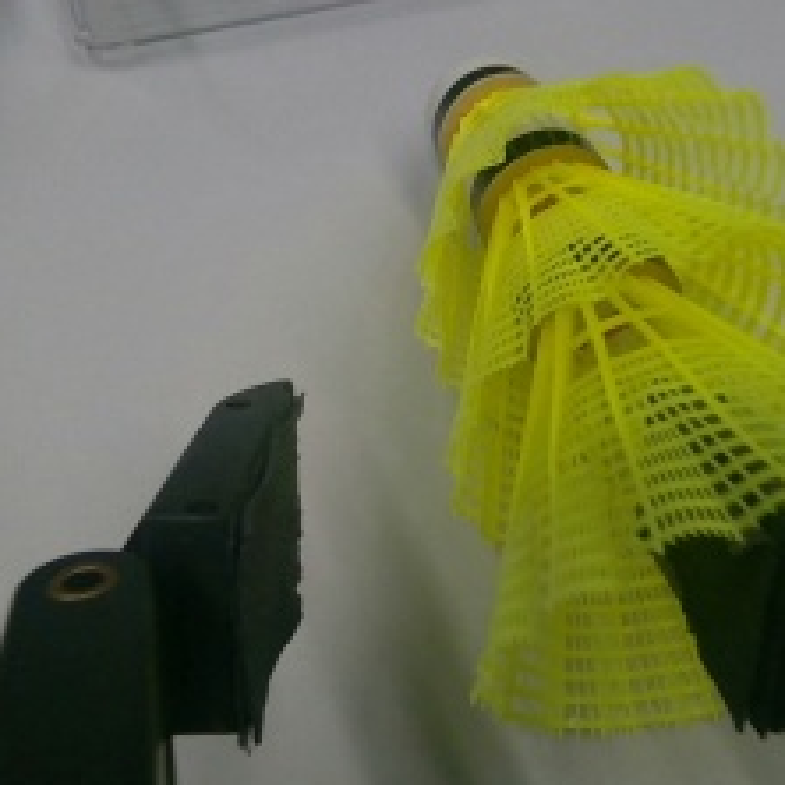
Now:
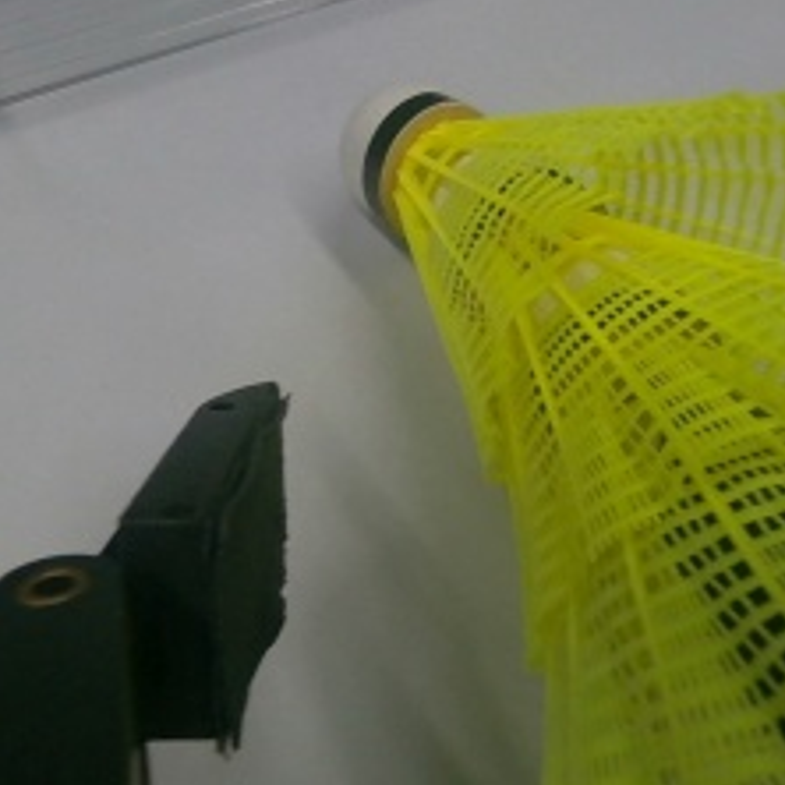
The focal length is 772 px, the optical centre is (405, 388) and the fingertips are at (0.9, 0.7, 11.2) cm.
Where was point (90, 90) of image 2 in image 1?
[262, 31]
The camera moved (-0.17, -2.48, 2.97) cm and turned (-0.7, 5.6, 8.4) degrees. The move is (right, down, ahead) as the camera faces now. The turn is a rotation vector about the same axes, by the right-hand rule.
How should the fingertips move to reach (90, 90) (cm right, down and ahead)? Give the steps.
Same point in image 1: (262, 31)
Lens distortion: small
With the camera's turn undone = (262, 31) rotated by (0.7, -5.6, -8.4) degrees = (128, 41)
Disparity in y = 41 - 90 = -49 px
Pixels from centre = 41 - 388 = -347 px
Depth = (focal length * move down - pixels from centre * move ahead) / disparity = (772 * (-2.48) - (-347) * 2.97) / (-49) = (-1914.56 - (-1030.59)) / (-49) = -883.97 / (-49) = 18.0 cm
Right of the camera = (x - centre x) * depth / focal length = (90 - 405) * 18.0 / 772 = -7.3 cm
Down from the camera = (y - centre y) * depth / focal length = (90 - 388) * 18.0 / 772 = -6.9 cm
Offset = (right, down, depth) - fingertips = (-7.3, -6.9, 18.0) - (0.9, 0.7, 11.2) = (-8.2, -7.6, 6.8) cm
If I closed now, would that point be between the fingertips? no
